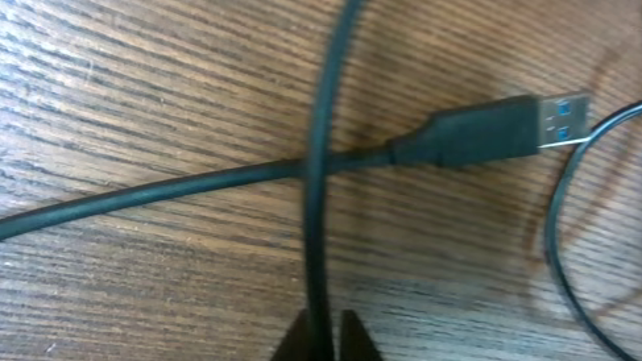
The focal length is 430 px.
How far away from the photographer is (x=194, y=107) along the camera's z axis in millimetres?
94

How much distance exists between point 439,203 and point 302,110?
4.5 centimetres

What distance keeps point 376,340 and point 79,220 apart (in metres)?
0.079

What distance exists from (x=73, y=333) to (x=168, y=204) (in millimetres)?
35

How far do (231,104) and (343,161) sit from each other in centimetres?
3.0

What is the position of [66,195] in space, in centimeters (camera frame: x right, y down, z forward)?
(-5.3, 0.3, 9.0)

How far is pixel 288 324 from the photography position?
0.108 metres

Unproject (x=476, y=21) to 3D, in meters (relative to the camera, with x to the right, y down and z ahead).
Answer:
(0.040, -0.041, 0.109)

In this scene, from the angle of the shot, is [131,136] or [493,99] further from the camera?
[493,99]

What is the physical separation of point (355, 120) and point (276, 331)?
2.22 inches

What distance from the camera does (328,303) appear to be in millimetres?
111

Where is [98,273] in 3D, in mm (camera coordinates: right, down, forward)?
(-48, 20, 94)

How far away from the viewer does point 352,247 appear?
4.32 inches

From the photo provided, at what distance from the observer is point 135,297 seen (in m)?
0.097

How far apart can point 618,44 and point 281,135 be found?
0.105 m

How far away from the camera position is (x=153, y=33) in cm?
8.9

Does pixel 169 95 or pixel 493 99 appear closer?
pixel 169 95

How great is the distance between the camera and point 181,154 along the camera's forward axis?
95 millimetres

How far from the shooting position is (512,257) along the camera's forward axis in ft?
0.409

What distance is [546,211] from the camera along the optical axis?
0.126 m

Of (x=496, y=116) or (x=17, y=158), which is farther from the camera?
(x=496, y=116)
